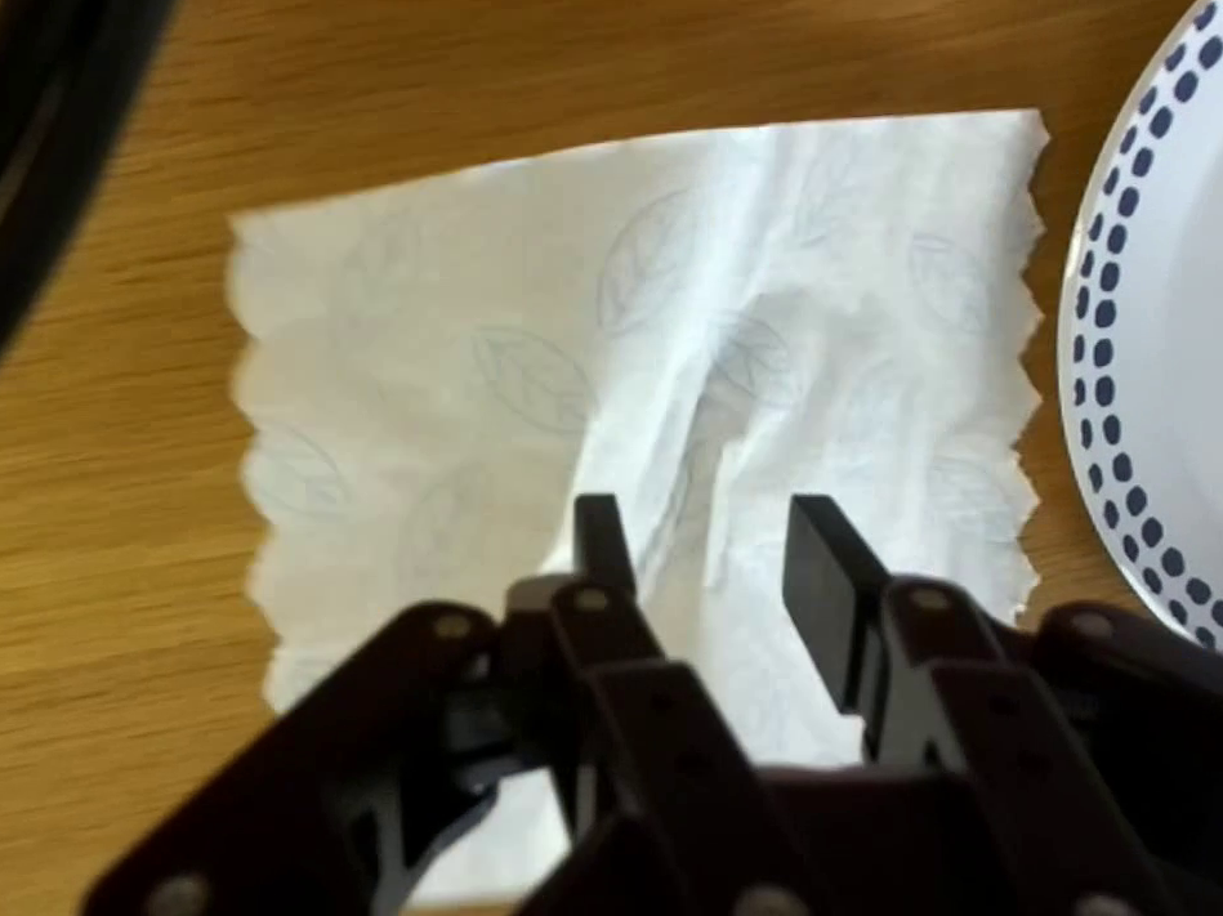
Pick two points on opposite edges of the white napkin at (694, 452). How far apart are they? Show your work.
Real size ≈ 23.9 cm
Opposite edges: (242, 480), (1019, 432)
Size in the image = sqrt((1019 - 242)^2 + (480 - 432)^2) = 778 px
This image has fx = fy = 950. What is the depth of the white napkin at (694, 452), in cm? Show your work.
Distance = focal length * real size / size in the image = 950 * 23.9 / 778 = 29.2 cm
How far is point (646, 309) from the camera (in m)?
0.278
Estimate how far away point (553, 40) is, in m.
0.265
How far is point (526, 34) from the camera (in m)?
0.265
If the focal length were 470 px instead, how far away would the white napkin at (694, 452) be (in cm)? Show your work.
Distance = focal length * real size / size in the image = 470 * 23.9 / 778 = 14.4 cm
